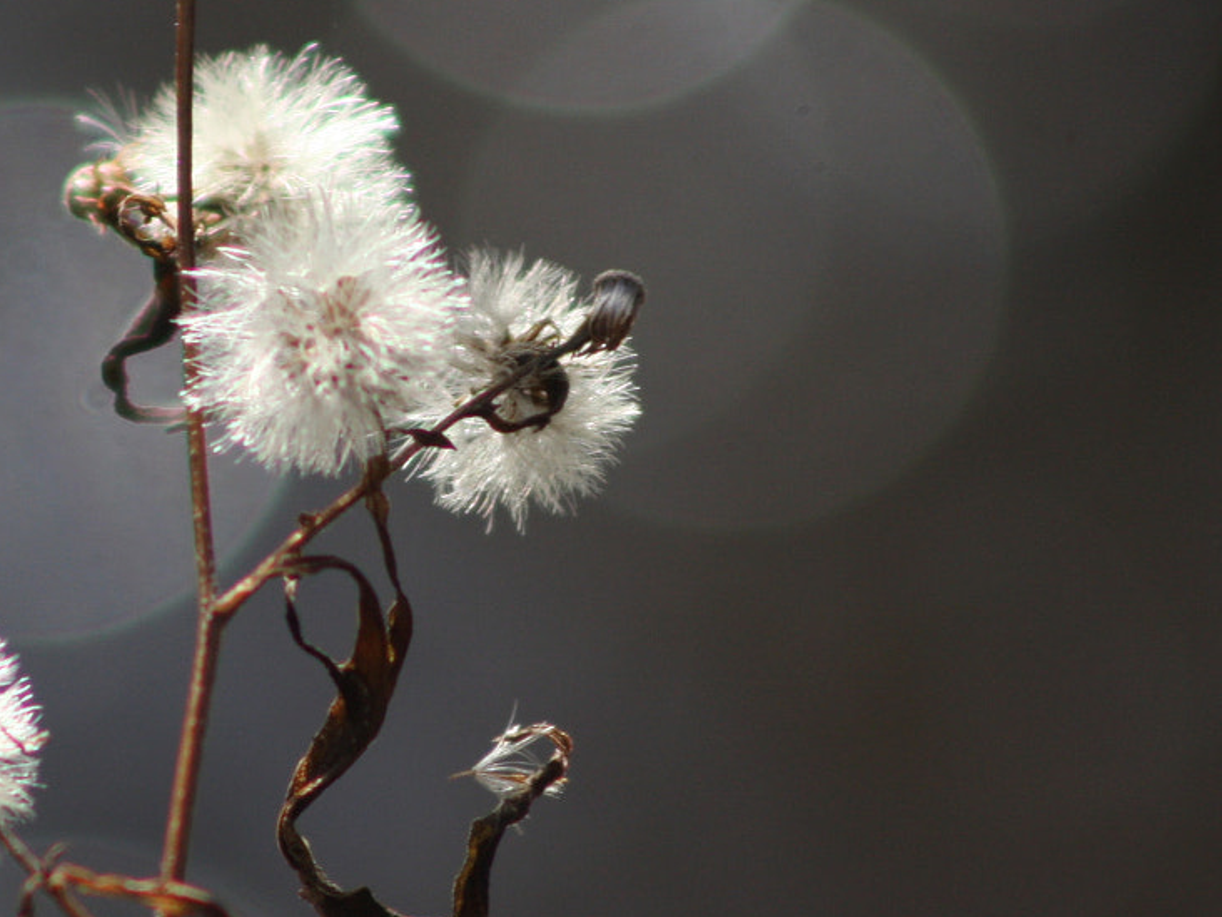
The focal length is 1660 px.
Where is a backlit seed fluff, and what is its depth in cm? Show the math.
Pixel: (264, 136)
Endpoints: (107, 147), (394, 126)
Size in pixels = √((394 − 107)² + (147 − 126)²) = 288 px
Real size ≈ 1.5 cm
Distance = focal length × real size ÷ size in pixels = 1660 × 1.5 ÷ 288 = 8.6 cm
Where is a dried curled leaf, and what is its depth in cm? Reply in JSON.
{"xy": [349, 744], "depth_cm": 7.7}
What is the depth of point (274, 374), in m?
0.073
